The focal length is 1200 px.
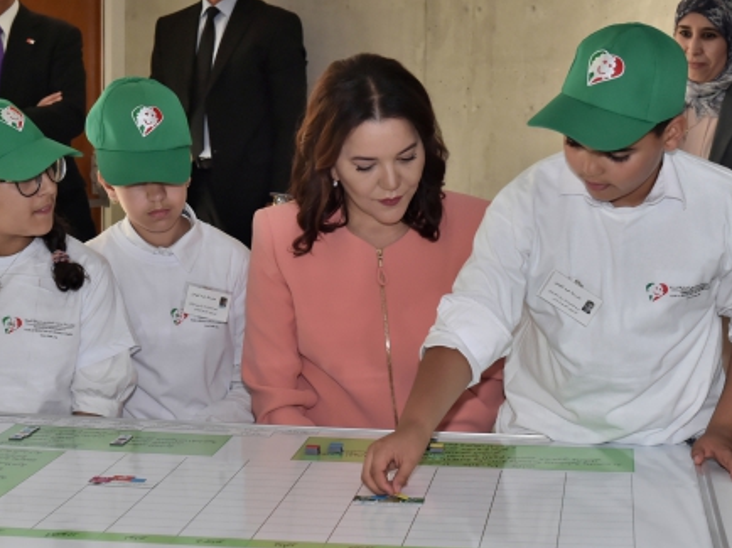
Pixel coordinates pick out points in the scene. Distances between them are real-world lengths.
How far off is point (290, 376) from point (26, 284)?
57 centimetres

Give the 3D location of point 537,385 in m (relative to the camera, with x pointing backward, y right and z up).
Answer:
(-2.09, 0.30, -0.19)

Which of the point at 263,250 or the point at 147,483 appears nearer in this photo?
the point at 147,483

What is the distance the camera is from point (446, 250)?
2.48 metres

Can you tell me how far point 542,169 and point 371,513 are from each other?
0.70 metres

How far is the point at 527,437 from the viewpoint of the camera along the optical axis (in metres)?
2.02

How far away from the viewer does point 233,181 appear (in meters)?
4.70

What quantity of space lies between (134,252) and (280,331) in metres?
0.49

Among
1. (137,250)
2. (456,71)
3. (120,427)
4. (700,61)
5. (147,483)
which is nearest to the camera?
(147,483)

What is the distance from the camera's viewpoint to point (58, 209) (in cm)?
390

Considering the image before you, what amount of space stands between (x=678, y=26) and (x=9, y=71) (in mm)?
2210

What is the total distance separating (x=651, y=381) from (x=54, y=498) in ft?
3.18

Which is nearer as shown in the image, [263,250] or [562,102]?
[562,102]

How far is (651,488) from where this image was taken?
68.8 inches

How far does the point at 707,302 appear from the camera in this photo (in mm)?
2011

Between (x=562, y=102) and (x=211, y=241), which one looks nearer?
(x=562, y=102)

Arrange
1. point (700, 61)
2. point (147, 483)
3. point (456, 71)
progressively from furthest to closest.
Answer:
point (456, 71)
point (700, 61)
point (147, 483)

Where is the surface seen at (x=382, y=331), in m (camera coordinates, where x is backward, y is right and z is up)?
(-2.41, 0.03, -0.12)

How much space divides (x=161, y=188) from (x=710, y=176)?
127 centimetres

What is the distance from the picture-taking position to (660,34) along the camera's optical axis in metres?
1.91

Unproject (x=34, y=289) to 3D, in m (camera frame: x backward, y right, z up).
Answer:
(-2.44, -0.67, -0.03)

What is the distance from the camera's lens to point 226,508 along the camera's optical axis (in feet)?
5.45

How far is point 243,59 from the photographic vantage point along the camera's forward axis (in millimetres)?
4695
